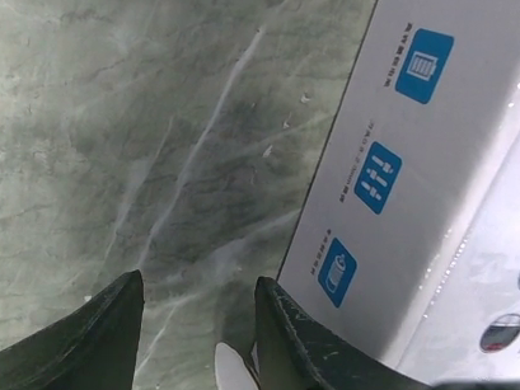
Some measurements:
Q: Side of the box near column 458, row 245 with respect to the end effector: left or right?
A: Right
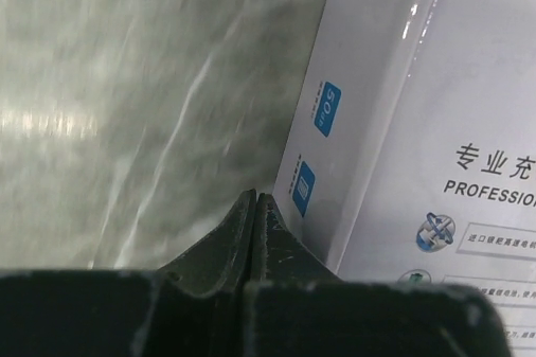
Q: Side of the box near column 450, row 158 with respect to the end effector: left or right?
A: Right
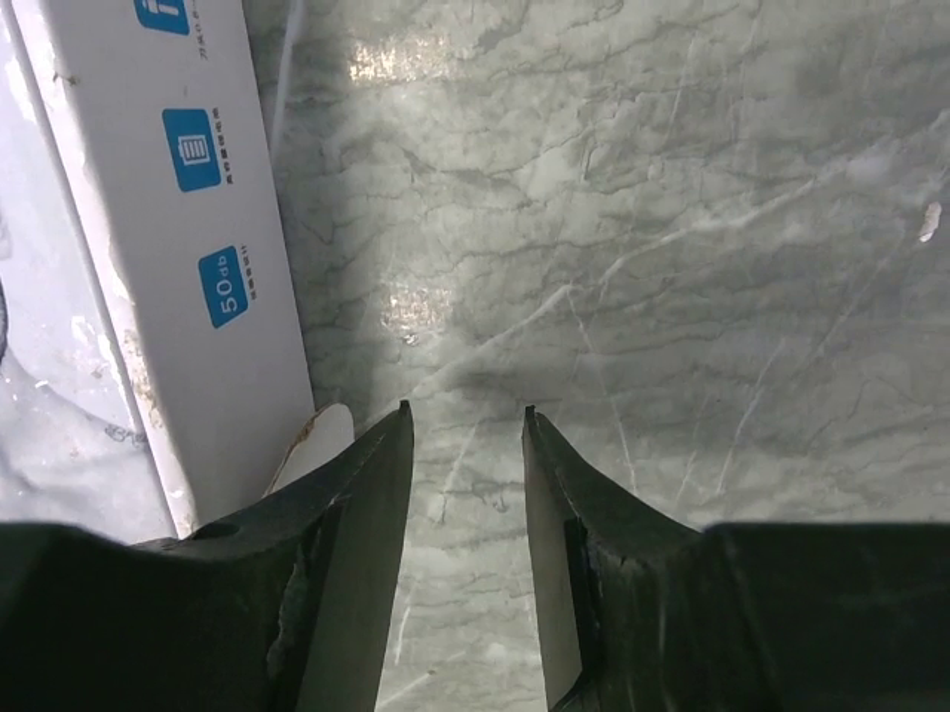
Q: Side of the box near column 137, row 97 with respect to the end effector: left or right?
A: Left
